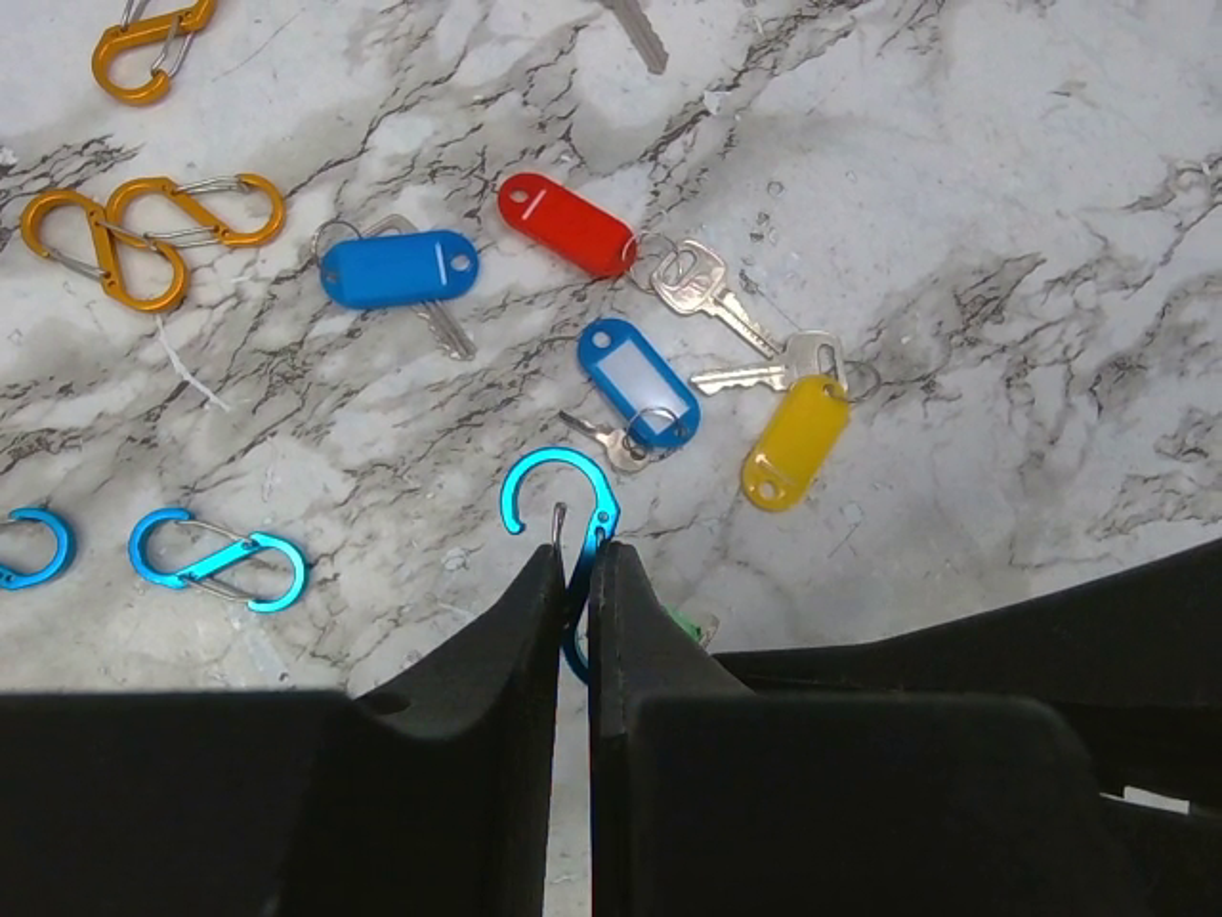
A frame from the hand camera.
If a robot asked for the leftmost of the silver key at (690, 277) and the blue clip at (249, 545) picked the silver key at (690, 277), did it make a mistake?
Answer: yes
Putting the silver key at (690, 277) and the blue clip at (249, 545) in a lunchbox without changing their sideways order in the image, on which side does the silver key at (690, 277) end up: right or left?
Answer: right
